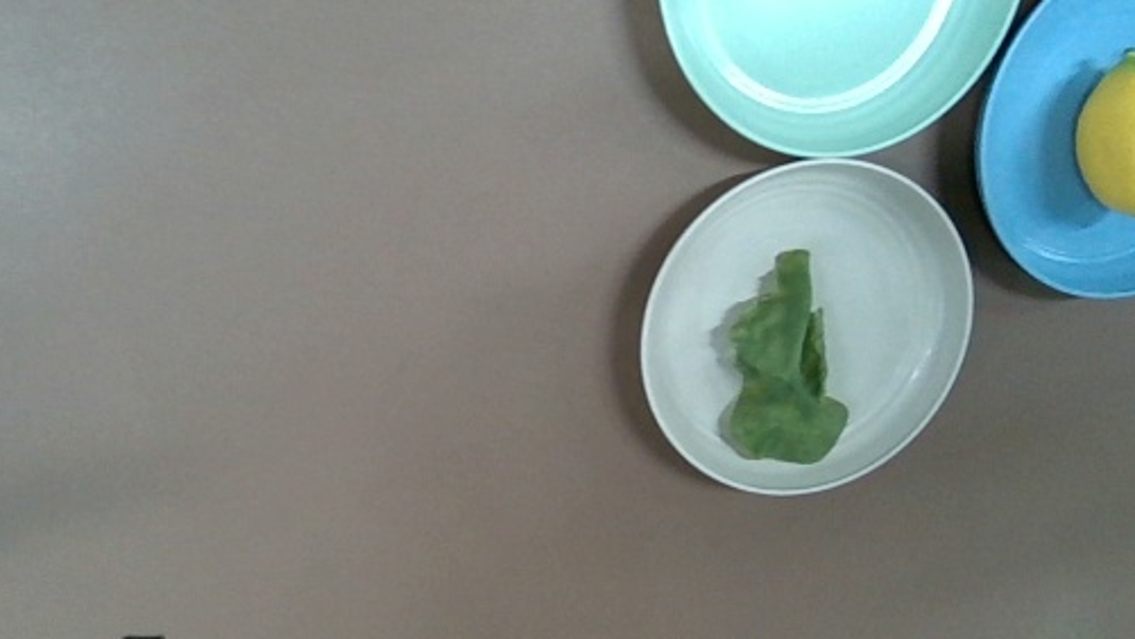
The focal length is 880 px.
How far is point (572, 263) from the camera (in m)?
0.494
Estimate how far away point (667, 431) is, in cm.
50.1
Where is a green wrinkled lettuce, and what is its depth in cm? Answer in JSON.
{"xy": [784, 415], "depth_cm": 49.6}
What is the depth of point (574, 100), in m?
0.467
